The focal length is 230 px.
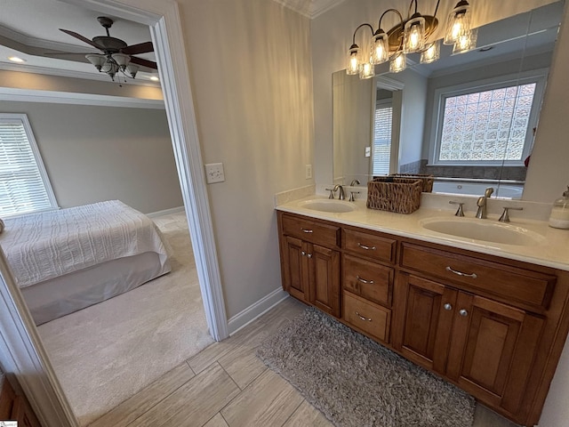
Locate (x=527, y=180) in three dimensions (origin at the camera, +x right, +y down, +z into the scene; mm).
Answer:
(1318, -181, 1246)

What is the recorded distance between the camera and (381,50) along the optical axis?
1.48 metres

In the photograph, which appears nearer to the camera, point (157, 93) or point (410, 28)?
point (410, 28)

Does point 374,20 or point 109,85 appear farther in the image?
point 109,85

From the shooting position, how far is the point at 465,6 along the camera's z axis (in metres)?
1.17

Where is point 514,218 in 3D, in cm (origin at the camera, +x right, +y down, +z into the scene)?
(129, 3, 129)

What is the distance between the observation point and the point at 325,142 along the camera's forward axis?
2.07 meters

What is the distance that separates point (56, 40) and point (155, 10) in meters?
2.51

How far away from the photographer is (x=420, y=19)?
127 cm

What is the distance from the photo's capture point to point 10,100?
10.9 feet

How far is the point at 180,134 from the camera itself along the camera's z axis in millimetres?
1294

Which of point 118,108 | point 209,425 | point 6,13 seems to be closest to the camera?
point 209,425

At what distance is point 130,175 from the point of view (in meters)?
4.55

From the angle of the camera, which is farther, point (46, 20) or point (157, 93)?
point (157, 93)

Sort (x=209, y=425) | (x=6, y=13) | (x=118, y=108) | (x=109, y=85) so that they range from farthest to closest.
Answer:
1. (x=118, y=108)
2. (x=109, y=85)
3. (x=6, y=13)
4. (x=209, y=425)

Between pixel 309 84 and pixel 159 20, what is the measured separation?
121cm

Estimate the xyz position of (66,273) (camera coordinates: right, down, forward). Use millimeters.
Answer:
(-1919, 528, 2021)

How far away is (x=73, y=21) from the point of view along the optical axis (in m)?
2.12

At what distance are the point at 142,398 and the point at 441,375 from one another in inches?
66.2

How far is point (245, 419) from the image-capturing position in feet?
3.93

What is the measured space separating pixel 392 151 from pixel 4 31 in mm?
3826

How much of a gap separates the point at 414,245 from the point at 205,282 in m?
1.31

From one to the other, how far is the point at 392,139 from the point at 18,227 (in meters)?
3.68
